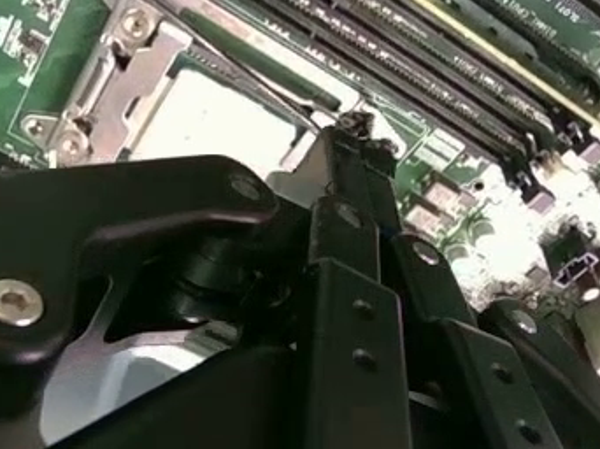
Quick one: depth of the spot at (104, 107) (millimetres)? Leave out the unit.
201

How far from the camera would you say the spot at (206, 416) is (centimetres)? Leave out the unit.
7.5

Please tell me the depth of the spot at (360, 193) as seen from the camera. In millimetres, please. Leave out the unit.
136

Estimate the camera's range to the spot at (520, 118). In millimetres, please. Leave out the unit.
200

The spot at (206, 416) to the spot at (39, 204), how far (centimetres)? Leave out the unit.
3.4

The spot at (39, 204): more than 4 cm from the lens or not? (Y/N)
Y

